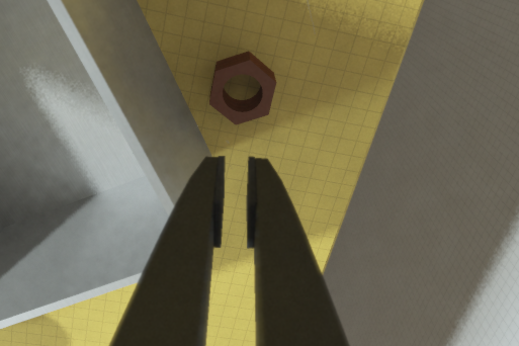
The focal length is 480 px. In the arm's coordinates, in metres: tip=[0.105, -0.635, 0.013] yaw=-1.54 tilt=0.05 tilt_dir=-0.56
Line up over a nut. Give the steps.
Nut: pixel (247, 105)
Where the gripper would land: (234, 78)
Gap right in the image ≈ 0.006 m
Gap up in the image ≈ -0.009 m
Image right, in the arm's axes = (cos(yaw), sin(yaw)) = (cos(-1.54), sin(-1.54)) = (0.031, -1.000)
Image up, in the arm's axes = (-sin(yaw), cos(yaw)) = (1.000, 0.031)
Move = gap right · image right + gap up · image up = 0.006 · (0.031, -1.000) + (-0.009) · (1.000, 0.031) = (-0.009, -0.006) m
Target = tip + move = (0.105, -0.635) + (-0.009, -0.006) = (0.096, -0.641) m
Length of the move = √((-0.009)² + (-0.006)²) = 0.011 m
Lined up to begin with (within 0.02 m)? 0.011 < 0.02, so yes
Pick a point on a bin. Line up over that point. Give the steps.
Bin: pixel (35, 111)
Where the gripper would land: (234, 78)
Gap right in the image ≈ -0.088 m
Gap up in the image ≈ -0.016 m
Image right, in the arm's axes = (cos(yaw), sin(yaw)) = (cos(-1.54), sin(-1.54)) = (0.031, -1.000)
Image up, in the arm's axes = (-sin(yaw), cos(yaw)) = (1.000, 0.031)
Move = gap right · image right + gap up · image up = -0.088 · (0.031, -1.000) + (-0.016) · (1.000, 0.031) = (-0.019, 0.088) m
Target = tip + move = (0.105, -0.635) + (-0.019, 0.088) = (0.086, -0.547) m
Length of the move = √((-0.019)² + 0.088²) = 0.090 m
Lined up to begin with (within 0.02 m)? 0.090 ≥ 0.02, so no
